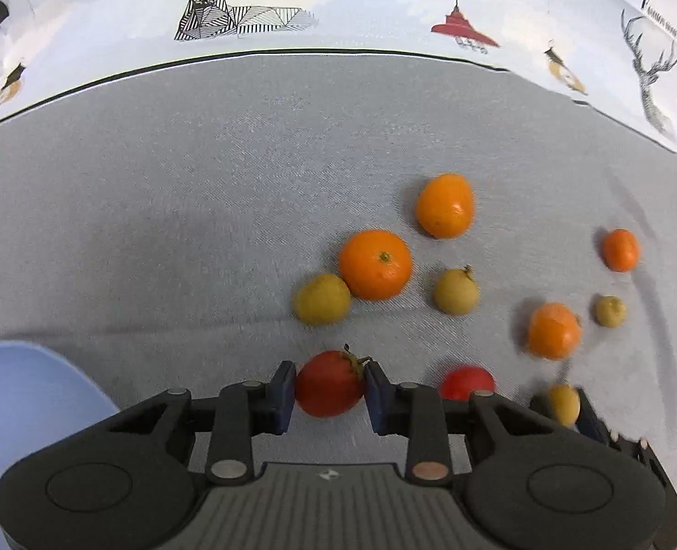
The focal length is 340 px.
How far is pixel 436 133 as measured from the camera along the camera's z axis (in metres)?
0.221

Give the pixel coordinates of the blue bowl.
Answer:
[24, 394]

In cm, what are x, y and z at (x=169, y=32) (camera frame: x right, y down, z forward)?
(-14.5, -21.2, 21.5)

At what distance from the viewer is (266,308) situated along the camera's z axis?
178mm

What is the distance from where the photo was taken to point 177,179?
0.615 ft

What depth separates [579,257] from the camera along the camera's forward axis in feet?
0.711

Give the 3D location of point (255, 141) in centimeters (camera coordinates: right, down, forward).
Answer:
(-5.2, -8.4, 20.0)

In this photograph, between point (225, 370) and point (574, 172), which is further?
point (574, 172)

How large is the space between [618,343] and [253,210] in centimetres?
28.9

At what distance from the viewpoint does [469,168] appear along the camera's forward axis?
0.218 m

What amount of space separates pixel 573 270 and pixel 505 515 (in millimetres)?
229

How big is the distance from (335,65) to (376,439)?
0.254 meters

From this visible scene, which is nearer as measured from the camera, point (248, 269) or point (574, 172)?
point (248, 269)

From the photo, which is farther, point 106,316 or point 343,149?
point 343,149

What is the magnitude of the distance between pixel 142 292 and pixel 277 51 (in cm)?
20.0

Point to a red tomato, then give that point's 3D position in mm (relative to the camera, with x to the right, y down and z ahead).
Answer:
(329, 385), at (-4, 45, 137)

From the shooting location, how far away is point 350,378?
0.139 m

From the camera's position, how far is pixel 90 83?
195 mm

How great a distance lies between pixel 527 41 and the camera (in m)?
0.278
